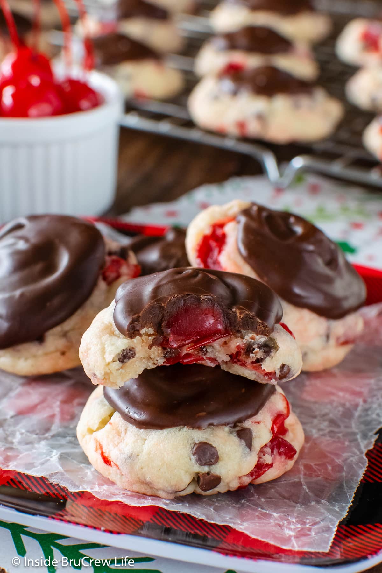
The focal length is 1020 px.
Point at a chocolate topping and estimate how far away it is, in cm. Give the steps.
Location: (188, 398)
Edge pixels: (105, 398), (273, 391)
Size in the image = √((273 - 105)² + (398 - 391)²) = 168 px
True size ≈ 4.0 cm
Distance from the camera = focal length · true size / size in the image = 1020 · 4.0 / 168 = 24.3 cm
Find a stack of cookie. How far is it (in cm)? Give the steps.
Location: (191, 385)
Edge pixels: (172, 497), (208, 270)
Size in the image = √((208 - 172)² + (497 - 270)²) = 230 px
True size ≈ 5.4 cm
Distance from the camera = focal length · true size / size in the image = 1020 · 5.4 / 230 = 23.9 cm
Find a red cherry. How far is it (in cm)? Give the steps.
Location: (79, 96)
Edge pixels: (60, 87), (100, 105)
Size in the image = √((100 - 60)² + (105 - 87)²) = 44 px
True size ≈ 1.6 cm
Distance from the camera = focal length · true size / size in the image = 1020 · 1.6 / 44 = 37.1 cm
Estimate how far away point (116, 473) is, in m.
0.240
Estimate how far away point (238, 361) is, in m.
0.236
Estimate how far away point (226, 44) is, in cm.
50.1
